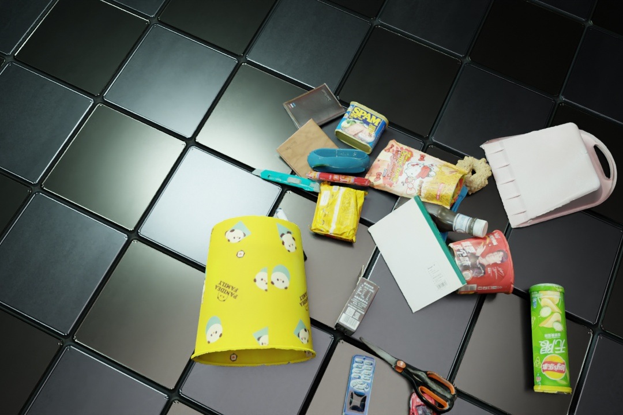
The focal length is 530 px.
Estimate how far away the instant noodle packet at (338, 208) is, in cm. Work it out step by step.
Opposite edges: (344, 186), (332, 237)
Physical size parallel to the image plane ≈ 11.8 cm
Apparent size = sqrt((344 - 332)^2 + (237 - 186)^2) = 52 px
Distance = focal length * physical size / apparent size = 530 * 11.8 / 52 = 120.3 cm
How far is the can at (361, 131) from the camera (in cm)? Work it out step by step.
Opposite edges: (342, 117), (379, 138)
Physical size parallel to the image plane ≈ 9.9 cm
Apparent size = sqrt((379 - 342)^2 + (138 - 117)^2) = 43 px
Distance = focal length * physical size / apparent size = 530 * 9.9 / 43 = 122.0 cm
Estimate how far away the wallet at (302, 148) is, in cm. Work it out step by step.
Opposite edges: (288, 165), (324, 132)
Physical size parallel to the image plane ≈ 11.3 cm
Apparent size = sqrt((324 - 288)^2 + (165 - 132)^2) = 49 px
Distance = focal length * physical size / apparent size = 530 * 11.3 / 49 = 122.2 cm
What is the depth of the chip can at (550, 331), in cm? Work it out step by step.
Opposite edges: (548, 283), (552, 393)
Physical size parallel to the image plane ≈ 22.8 cm
Apparent size = sqrt((552 - 548)^2 + (393 - 283)^2) = 110 px
Distance = focal length * physical size / apparent size = 530 * 22.8 / 110 = 109.9 cm
